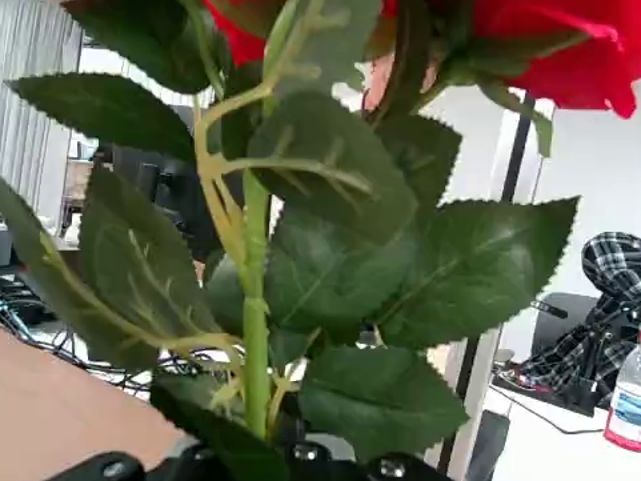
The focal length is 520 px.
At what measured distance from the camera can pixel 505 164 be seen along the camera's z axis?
1.594ft

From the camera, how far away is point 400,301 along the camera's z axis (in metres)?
0.121

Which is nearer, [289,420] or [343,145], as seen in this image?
[343,145]

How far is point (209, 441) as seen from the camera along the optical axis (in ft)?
0.354

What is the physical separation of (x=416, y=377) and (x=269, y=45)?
0.260 feet

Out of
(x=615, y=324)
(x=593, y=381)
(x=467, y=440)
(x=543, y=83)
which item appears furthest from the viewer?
(x=615, y=324)

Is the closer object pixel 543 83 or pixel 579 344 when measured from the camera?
pixel 543 83

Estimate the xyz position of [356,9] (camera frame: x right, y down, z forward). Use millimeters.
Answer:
(6, -40, 91)

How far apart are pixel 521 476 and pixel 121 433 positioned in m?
0.555

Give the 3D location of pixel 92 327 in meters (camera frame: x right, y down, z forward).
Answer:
(-0.046, 0.017, 0.101)

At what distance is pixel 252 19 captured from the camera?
0.106 meters

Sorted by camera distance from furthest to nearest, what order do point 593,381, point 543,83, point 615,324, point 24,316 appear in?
1. point 615,324
2. point 593,381
3. point 24,316
4. point 543,83

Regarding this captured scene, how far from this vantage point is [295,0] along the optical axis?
95mm

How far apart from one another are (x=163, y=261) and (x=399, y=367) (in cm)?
5.9

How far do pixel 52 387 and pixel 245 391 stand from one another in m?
0.715

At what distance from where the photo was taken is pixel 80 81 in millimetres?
106

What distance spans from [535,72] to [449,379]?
40.5cm

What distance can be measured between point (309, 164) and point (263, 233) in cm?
2.1

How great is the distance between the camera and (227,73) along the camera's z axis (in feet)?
0.352

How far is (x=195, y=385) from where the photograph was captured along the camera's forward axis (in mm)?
114

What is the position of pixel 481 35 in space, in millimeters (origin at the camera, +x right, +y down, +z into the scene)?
(36, -46, 118)

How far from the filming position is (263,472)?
10.8cm
